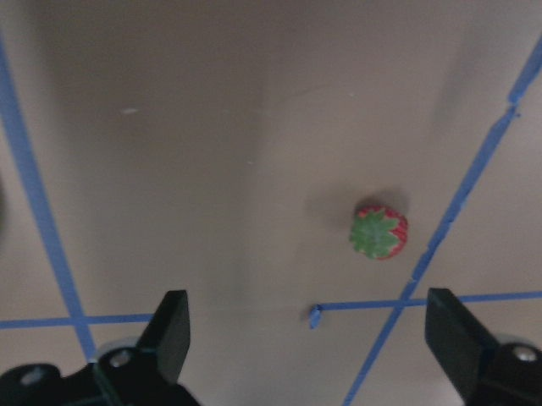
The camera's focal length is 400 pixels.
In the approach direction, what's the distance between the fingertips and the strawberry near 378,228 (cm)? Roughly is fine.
Around 6 cm to go.
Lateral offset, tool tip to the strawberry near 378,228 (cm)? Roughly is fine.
Roughly 4 cm to the right.
